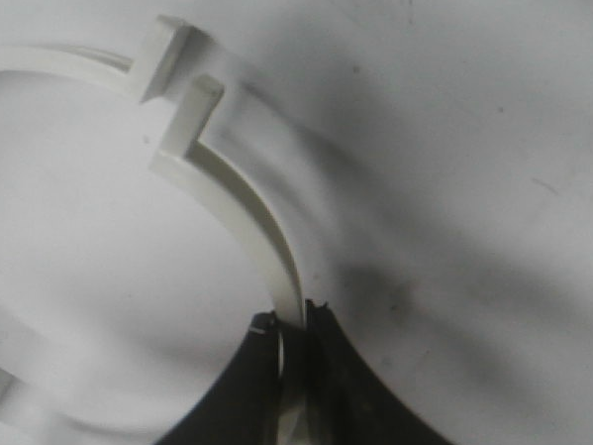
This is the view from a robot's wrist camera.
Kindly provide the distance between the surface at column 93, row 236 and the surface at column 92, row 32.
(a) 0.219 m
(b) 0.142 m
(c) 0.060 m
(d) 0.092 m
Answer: (c)
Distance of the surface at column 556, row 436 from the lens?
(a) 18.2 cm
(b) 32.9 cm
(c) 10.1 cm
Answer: (a)
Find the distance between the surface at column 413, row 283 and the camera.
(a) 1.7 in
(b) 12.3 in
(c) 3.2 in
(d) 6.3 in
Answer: (d)
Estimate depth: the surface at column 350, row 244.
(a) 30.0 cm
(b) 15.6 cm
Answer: (b)
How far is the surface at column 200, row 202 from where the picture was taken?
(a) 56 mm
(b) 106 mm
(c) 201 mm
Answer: (b)
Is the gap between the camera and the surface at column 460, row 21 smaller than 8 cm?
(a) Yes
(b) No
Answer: (b)
